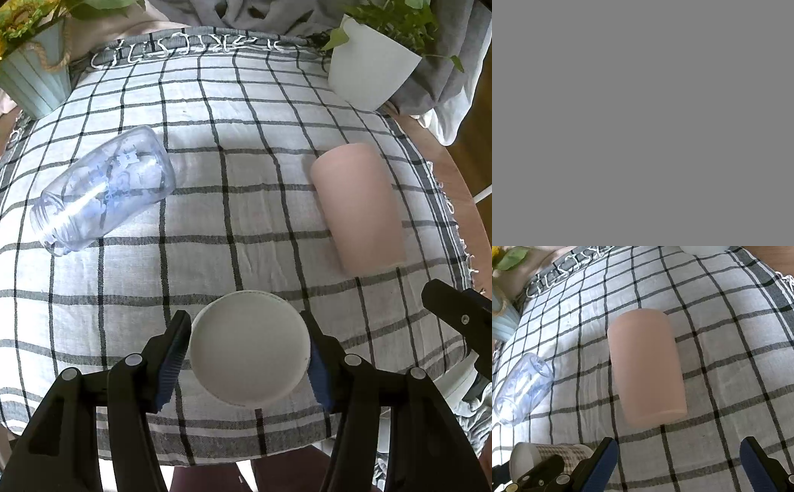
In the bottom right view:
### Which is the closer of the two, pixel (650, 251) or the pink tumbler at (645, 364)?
pink tumbler at (645, 364)

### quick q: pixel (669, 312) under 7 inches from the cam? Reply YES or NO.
NO.

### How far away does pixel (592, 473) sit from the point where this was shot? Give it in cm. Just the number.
7.8

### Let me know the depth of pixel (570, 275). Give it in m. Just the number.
0.445

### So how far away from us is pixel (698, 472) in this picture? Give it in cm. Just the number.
16.5

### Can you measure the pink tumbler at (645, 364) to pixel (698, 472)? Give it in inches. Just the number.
4.6

